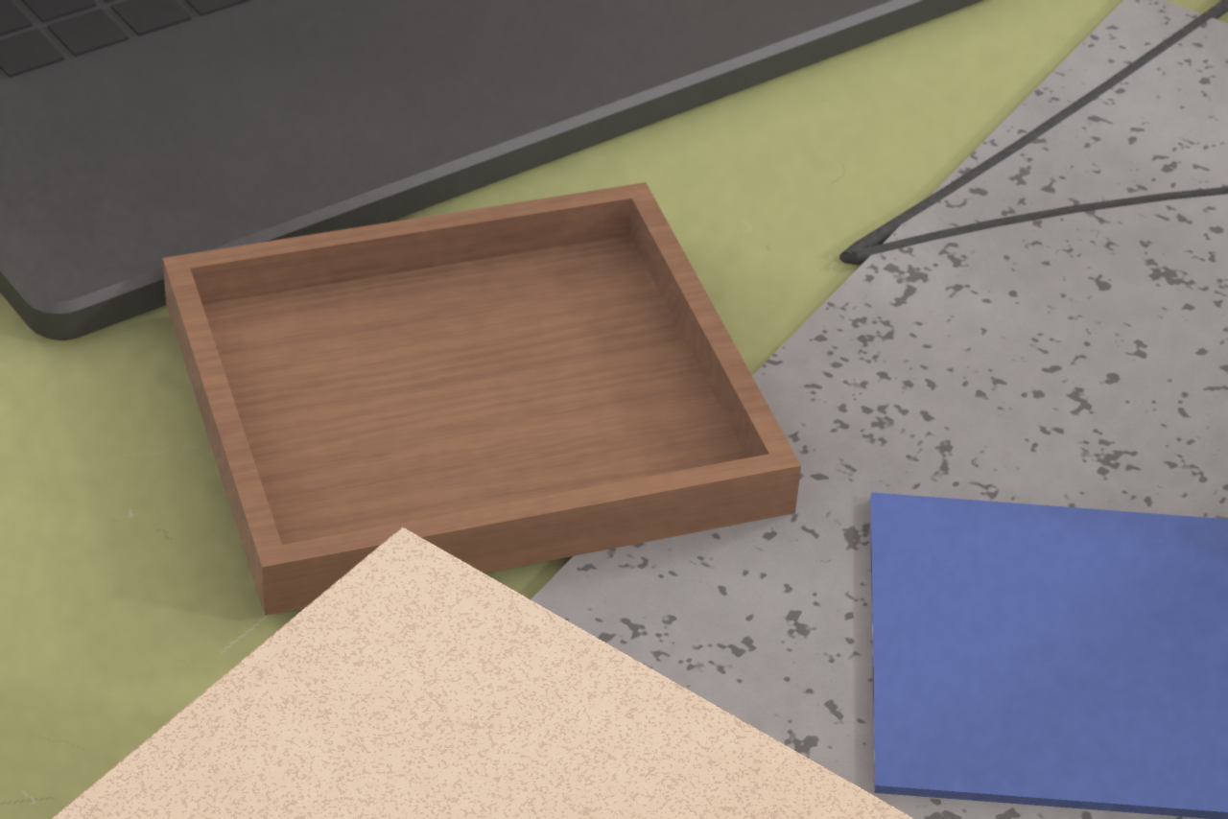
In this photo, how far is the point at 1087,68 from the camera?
76.6 cm

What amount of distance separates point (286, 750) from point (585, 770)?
0.05 metres

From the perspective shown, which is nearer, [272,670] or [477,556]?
[272,670]

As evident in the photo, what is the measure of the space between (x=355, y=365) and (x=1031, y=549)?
0.16 m

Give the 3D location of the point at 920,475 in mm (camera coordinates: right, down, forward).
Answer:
(71, 15, 636)

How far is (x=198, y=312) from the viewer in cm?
64.5

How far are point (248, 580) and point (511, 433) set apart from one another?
0.07m

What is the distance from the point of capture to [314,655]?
49.8 cm

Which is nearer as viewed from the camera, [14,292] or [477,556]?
[477,556]

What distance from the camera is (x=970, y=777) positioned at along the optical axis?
563mm

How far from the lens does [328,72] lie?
731mm

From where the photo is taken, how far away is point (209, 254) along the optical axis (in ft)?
2.17

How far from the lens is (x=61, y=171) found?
69.3 cm

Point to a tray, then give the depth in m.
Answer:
(472, 389), 0.646 m

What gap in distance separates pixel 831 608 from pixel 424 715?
13.9cm

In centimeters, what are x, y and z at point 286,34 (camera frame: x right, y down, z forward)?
(-8.9, -10.2, 74.4)

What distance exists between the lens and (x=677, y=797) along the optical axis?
47.7 cm

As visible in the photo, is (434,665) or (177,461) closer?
(434,665)
